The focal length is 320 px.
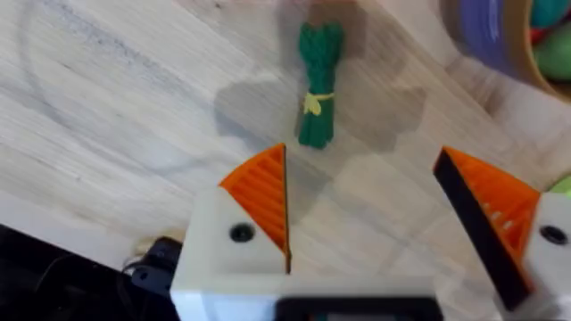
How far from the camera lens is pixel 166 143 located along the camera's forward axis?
28.8 centimetres

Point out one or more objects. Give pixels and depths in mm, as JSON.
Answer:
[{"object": "small dark-green leafy toy vegetable", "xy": [318, 85], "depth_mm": 255}]

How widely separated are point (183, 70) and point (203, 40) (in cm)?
3.0

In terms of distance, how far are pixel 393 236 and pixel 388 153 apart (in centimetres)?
9.6

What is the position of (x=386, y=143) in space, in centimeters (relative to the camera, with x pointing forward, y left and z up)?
(30.5, -9.7, 1.9)

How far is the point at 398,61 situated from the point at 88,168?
0.288 metres

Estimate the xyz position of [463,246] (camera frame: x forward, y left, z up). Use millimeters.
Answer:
(359, -200, -91)

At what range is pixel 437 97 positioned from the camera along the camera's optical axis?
0.292 m

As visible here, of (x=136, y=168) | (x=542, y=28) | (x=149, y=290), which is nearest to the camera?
(x=542, y=28)

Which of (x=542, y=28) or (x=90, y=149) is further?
(x=90, y=149)

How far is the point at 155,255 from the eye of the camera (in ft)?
1.056

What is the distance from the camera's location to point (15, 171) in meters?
0.287

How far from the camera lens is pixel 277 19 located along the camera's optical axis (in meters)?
0.258

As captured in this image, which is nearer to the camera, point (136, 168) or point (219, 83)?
point (219, 83)

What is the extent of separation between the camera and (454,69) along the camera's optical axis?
285mm

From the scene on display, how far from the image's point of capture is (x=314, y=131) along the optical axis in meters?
0.275

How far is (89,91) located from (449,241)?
0.380 m

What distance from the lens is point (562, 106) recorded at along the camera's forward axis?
30.7cm
